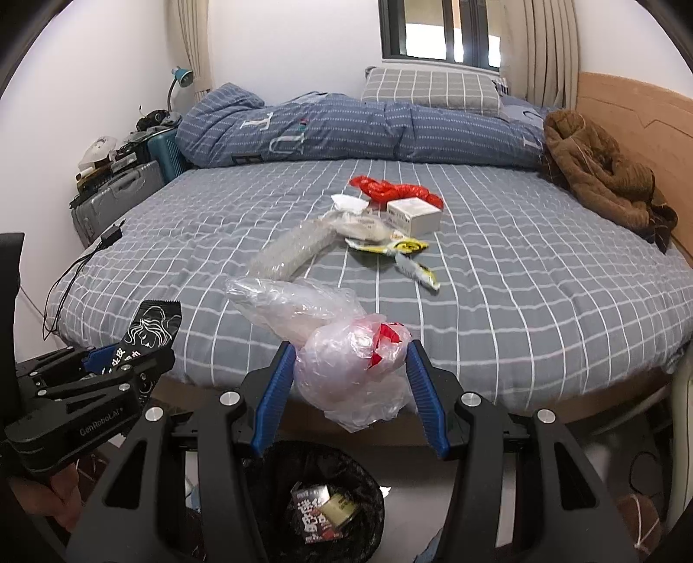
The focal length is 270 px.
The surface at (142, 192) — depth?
33.0 inches.
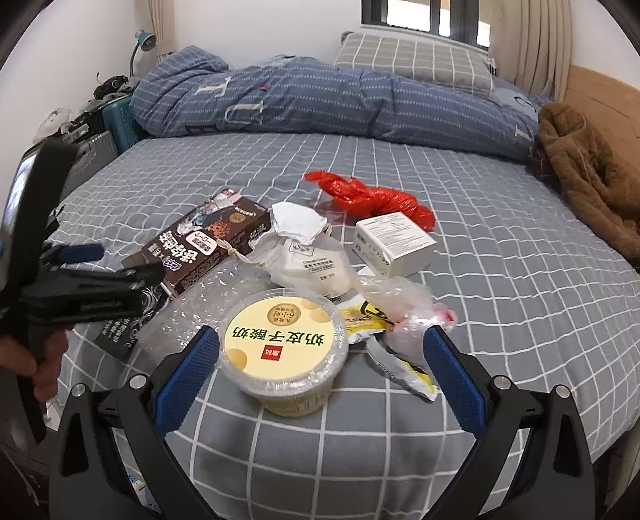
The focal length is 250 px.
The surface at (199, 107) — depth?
28.1 inches.
